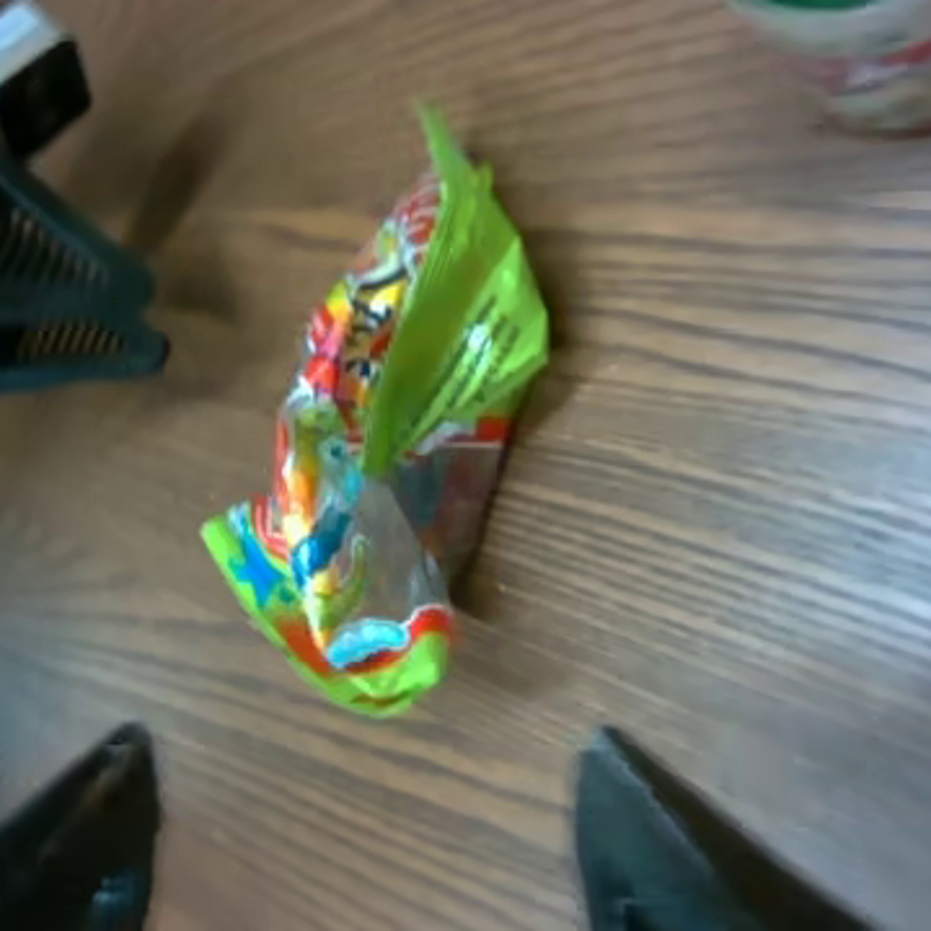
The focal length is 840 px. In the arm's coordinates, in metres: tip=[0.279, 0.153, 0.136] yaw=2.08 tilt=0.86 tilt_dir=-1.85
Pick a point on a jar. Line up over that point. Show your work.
Jar: at (914, 65)
Where the gripper would land: (740, 670)
Gap right in the image ~ 0.050 m
Gap up in the image ~ 0.122 m
Image right, in the arm's axes = (cos(yaw), sin(yaw)) = (cos(2.08), sin(2.08)) = (-0.487, 0.873)
Image up, in the arm's axes = (-sin(yaw), cos(yaw)) = (-0.873, -0.487)
Move = gap right * image right + gap up * image up = 0.050 * (-0.487, 0.873) + 0.122 * (-0.873, -0.487) = (-0.131, -0.016) m
New position = tip + move = (0.279, 0.153) + (-0.131, -0.016) = (0.148, 0.137) m
Length of the move = sqrt((-0.131)**2 + (-0.016)**2) = 0.132 m
Lined up before the move (within 0.02 m)? 0.132 >= 0.02, so no
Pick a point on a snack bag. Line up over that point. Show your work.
Snack bag: at (337, 552)
Where the gripper would land: (740, 670)
Gap right in the image ~ -0.073 m
Gap up in the image ~ 0.028 m
Image right, in the arm's axes = (cos(yaw), sin(yaw)) = (cos(2.08), sin(2.08)) = (-0.487, 0.873)
Image up, in the arm's axes = (-sin(yaw), cos(yaw)) = (-0.873, -0.487)
Move = gap right * image right + gap up * image up = -0.073 * (-0.487, 0.873) + 0.028 * (-0.873, -0.487) = (0.011, -0.077) m
New position = tip + move = (0.279, 0.153) + (0.011, -0.077) = (0.290, 0.076) m
Length of the move = sqrt(0.011**2 + (-0.077)**2) = 0.078 m
Lined up before the move (within 0.02 m)? 0.078 >= 0.02, so no
